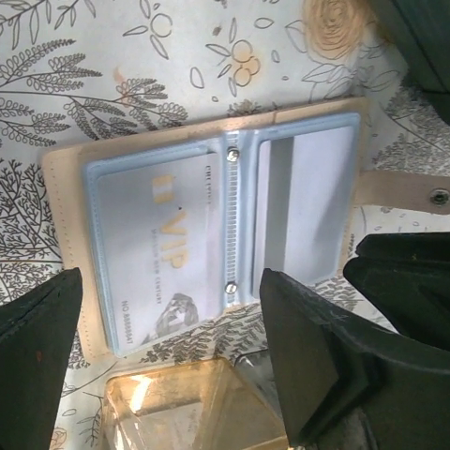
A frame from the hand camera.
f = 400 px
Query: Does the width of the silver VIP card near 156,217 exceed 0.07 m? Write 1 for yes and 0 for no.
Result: 0
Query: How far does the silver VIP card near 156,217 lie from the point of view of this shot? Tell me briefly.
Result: From the viewpoint of this photo, the silver VIP card near 156,217 is 16.6 cm away.
